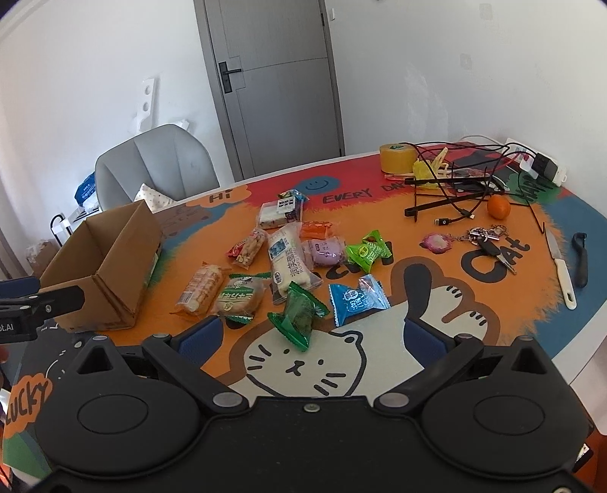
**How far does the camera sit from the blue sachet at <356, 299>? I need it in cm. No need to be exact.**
28

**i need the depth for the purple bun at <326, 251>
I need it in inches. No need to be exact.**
14

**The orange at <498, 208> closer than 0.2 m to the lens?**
no

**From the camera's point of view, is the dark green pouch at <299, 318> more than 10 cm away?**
yes

